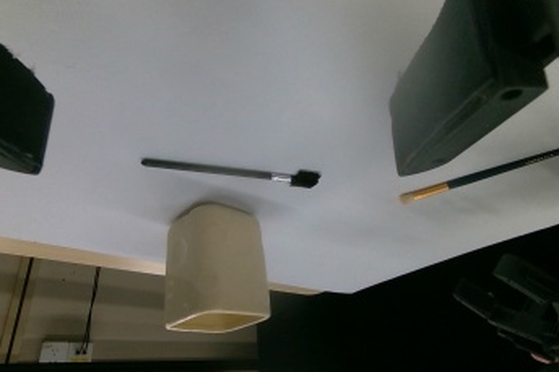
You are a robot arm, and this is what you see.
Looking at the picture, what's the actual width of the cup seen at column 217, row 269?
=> About 3.9 inches.
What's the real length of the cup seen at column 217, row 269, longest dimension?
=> About 5.4 inches.
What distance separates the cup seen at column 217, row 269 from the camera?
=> About 12.4 inches.
